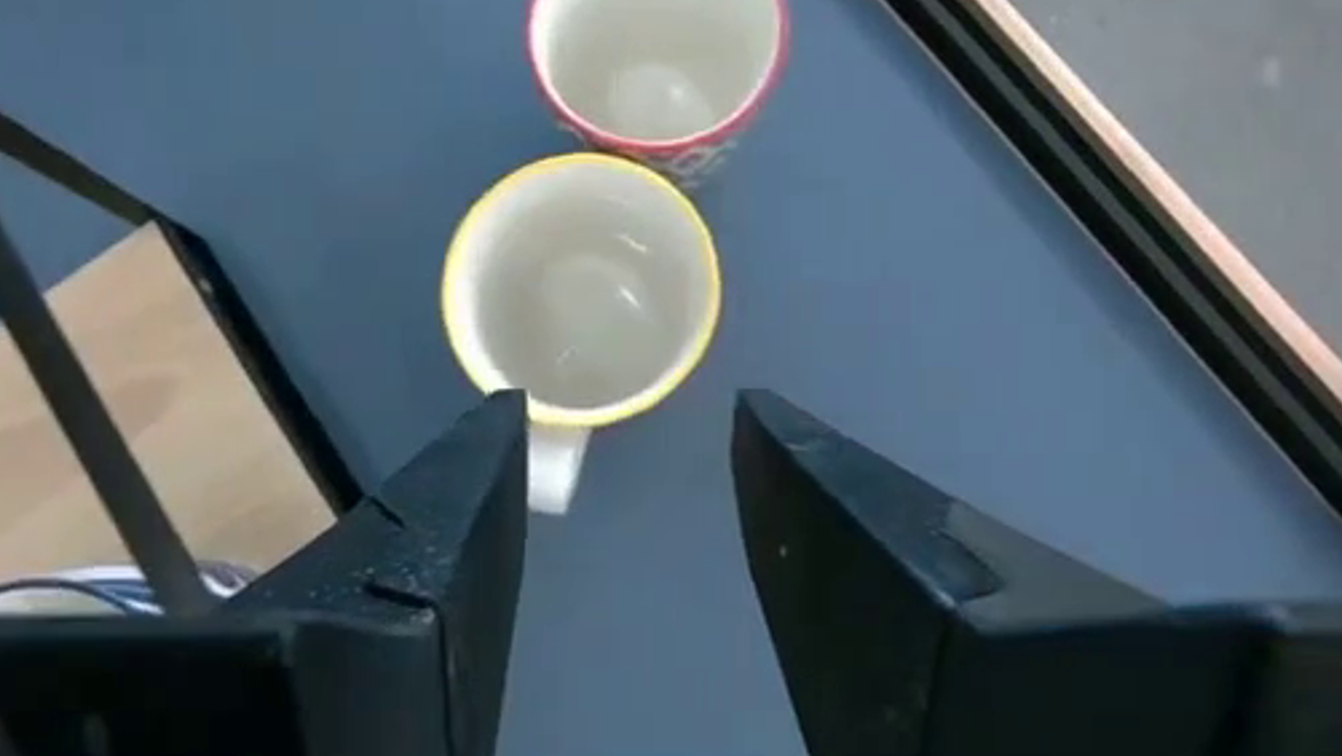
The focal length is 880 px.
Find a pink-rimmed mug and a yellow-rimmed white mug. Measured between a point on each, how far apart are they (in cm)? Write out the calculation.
Pink-rimmed mug: pixel (652, 28), depth ≈ 29.4 cm
Yellow-rimmed white mug: pixel (579, 296), depth ≈ 36.2 cm
Gap across the image ≈ 9.4 cm
Depth gap = 36.2 − 29.4 = 6.8 cm
Total distance = √(gap across the image² + depth gap²) = √(9.4² + 6.8²) = 11.6 cm
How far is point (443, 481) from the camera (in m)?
0.078
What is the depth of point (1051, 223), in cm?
36.9
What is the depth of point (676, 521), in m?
0.361
